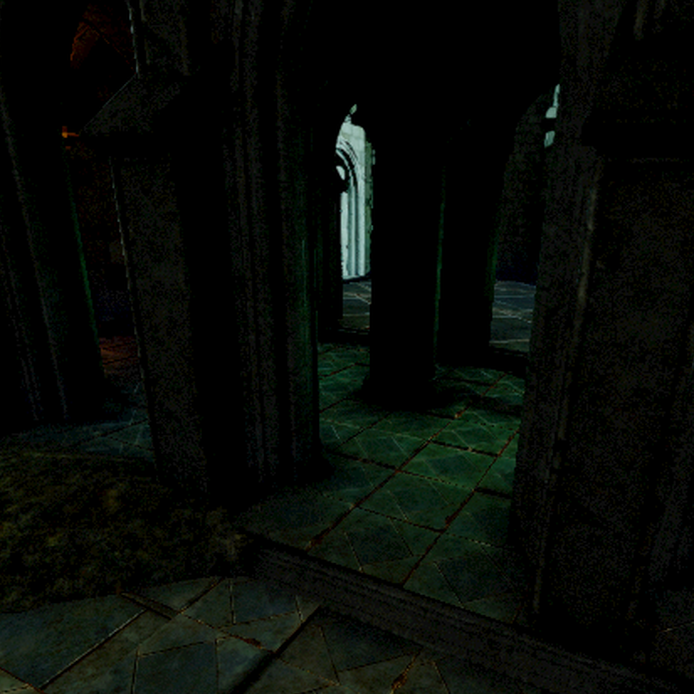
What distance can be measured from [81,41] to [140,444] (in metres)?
6.40

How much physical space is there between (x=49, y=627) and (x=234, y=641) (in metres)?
1.24

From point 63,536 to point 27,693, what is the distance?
4.29ft

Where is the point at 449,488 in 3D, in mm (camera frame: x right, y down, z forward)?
(983, 1356, 4876)

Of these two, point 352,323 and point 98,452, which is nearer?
point 98,452

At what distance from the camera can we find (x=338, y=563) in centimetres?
379

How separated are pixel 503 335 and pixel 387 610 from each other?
792 cm

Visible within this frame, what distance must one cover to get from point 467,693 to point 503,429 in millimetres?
3684

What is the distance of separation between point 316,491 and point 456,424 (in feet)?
7.31

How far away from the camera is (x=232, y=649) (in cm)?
323

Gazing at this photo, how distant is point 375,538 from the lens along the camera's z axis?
4.11m

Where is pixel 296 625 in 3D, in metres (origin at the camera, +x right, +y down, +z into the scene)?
(-0.33, 1.88, 3.44)

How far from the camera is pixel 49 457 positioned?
5192 millimetres

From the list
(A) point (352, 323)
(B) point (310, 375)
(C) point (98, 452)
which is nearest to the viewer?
(B) point (310, 375)

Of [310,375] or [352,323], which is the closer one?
[310,375]

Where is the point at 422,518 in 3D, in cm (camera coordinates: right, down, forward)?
(65, 148, 437)

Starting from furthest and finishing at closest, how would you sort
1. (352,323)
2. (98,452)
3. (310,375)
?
(352,323) > (98,452) > (310,375)

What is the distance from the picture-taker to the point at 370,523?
4318 mm

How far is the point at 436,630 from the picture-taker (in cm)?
327

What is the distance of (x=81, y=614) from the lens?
3659 mm

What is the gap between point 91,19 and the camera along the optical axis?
7876 millimetres

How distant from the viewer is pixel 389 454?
554 centimetres
